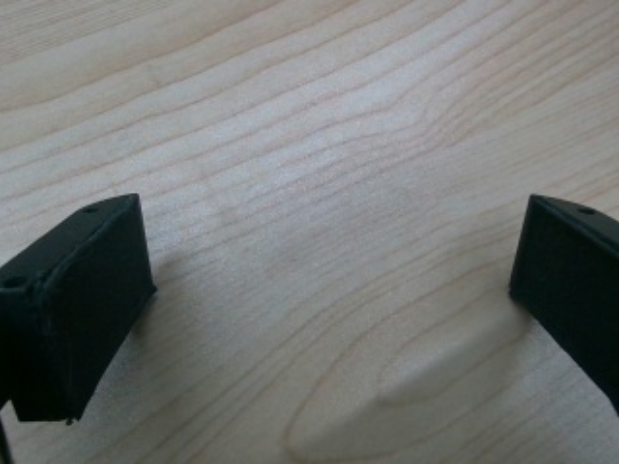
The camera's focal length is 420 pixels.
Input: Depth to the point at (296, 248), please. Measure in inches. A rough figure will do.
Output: It's about 4 in away.
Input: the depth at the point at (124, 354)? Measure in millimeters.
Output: Around 96 mm.
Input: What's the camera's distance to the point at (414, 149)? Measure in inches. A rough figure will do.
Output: It's roughly 5 in from the lens.
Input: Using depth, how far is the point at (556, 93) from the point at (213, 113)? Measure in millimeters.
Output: Approximately 104 mm.
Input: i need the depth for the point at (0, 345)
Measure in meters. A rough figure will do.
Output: I'd estimate 0.06 m.
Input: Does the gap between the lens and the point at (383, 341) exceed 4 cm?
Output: Yep.
